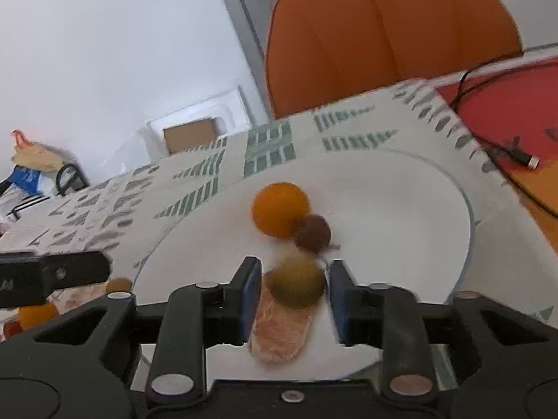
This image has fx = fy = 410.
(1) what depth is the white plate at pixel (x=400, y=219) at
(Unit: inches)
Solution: 9.9 inches
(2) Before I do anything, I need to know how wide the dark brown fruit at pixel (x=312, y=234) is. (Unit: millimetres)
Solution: 23 millimetres
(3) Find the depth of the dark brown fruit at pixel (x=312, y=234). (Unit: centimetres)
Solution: 25.8 centimetres
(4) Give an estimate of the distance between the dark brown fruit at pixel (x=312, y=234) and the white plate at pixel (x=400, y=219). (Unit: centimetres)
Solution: 5.7 centimetres
